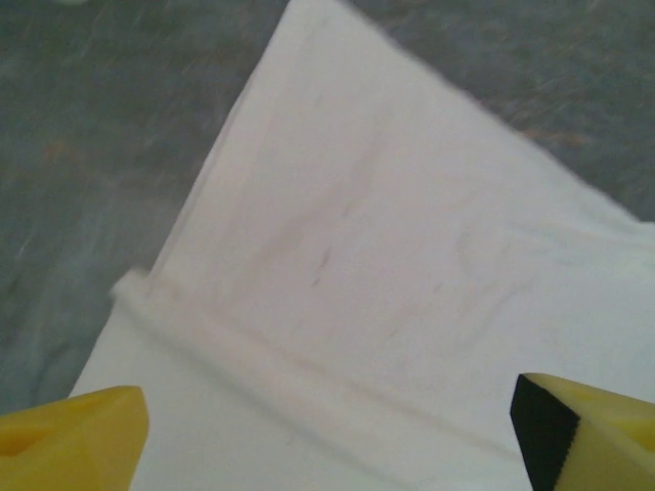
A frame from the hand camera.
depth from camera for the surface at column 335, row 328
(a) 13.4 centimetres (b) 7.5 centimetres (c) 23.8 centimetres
c
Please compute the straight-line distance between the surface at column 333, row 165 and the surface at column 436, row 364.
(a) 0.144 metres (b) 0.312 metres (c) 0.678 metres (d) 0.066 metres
a
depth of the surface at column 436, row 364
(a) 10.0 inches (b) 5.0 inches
a
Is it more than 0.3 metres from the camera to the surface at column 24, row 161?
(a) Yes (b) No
b
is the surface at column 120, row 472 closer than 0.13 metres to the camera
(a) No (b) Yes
b
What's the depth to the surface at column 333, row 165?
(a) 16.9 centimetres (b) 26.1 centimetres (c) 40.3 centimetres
b
